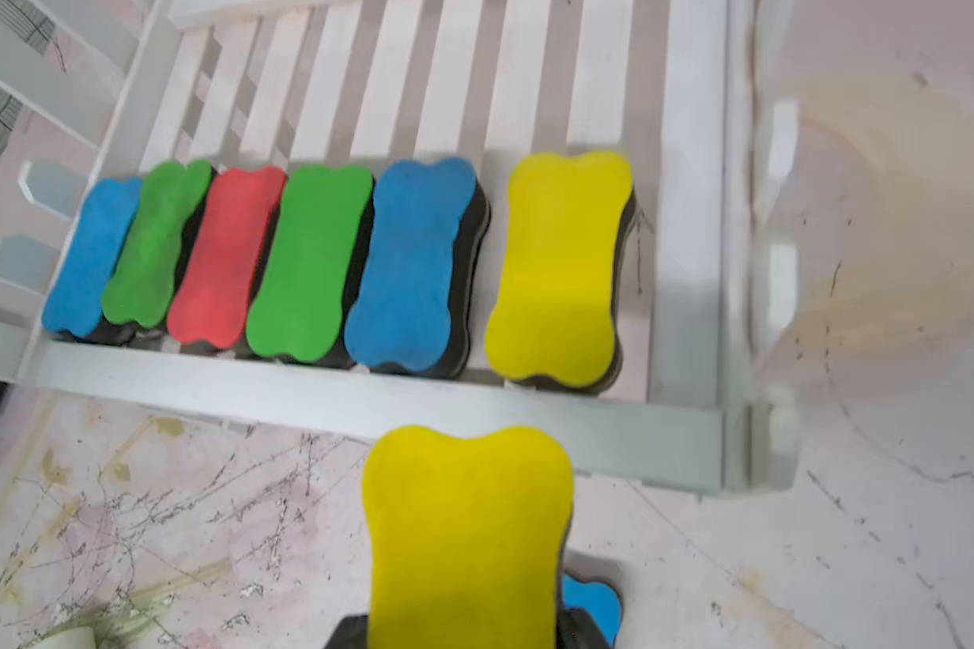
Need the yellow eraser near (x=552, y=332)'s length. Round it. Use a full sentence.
The estimate for the length of the yellow eraser near (x=552, y=332) is 7 centimetres.
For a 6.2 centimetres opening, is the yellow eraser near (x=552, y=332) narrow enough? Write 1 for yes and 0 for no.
1
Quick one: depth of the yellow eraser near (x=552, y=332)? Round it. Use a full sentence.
In camera coordinates, the yellow eraser near (x=552, y=332) has a depth of 15 centimetres.
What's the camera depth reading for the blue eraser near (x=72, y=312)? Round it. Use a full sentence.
The scene depth at the blue eraser near (x=72, y=312) is 23 centimetres.
